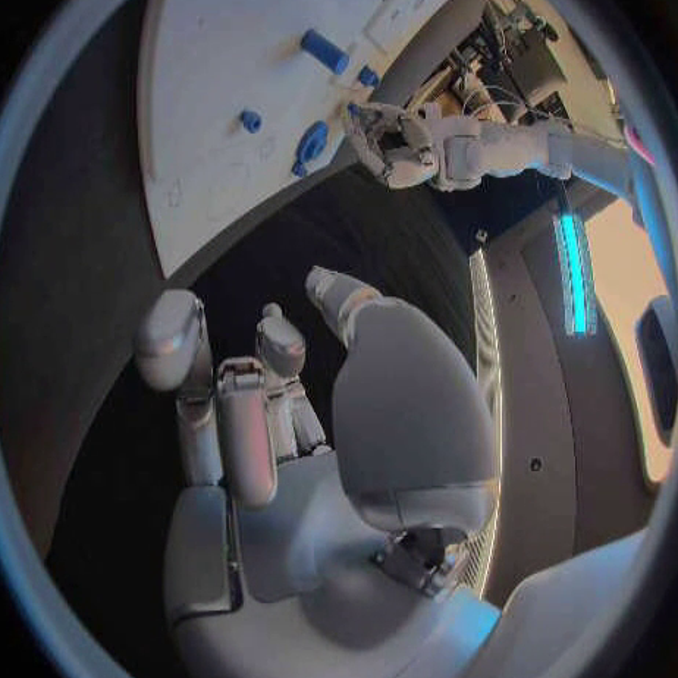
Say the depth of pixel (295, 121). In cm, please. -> 17.9
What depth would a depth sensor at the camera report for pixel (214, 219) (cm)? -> 18.8
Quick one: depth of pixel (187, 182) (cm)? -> 11.5
